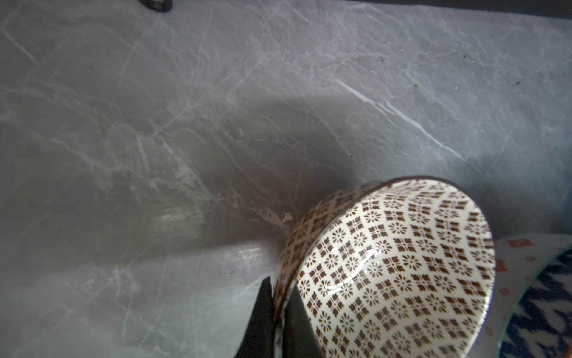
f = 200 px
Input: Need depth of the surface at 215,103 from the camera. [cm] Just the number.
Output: 12.0
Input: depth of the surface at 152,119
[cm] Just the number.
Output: 11.5
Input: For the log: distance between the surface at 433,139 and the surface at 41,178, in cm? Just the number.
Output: 25.2
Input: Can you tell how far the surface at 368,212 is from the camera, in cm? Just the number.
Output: 12.6
